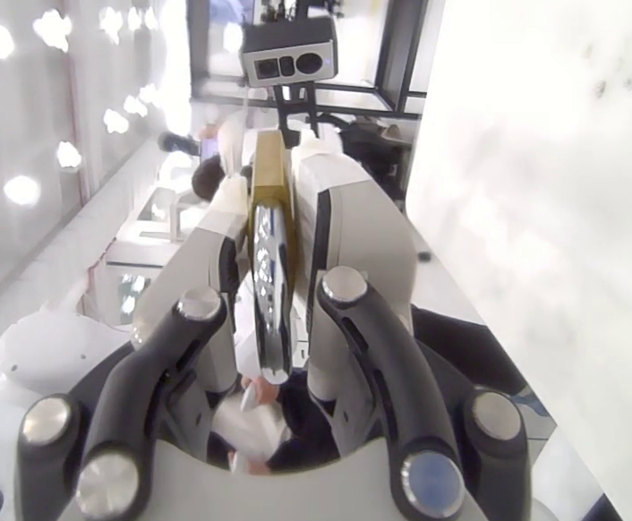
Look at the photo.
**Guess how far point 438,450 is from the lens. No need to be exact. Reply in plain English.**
Point 438,450 sits about 3 inches away.

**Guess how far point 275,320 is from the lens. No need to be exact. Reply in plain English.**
Point 275,320 sits about 4 inches away.

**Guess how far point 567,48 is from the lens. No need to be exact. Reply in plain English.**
Point 567,48 sits about 12 inches away.

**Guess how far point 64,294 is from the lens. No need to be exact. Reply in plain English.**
Point 64,294 sits about 201 inches away.

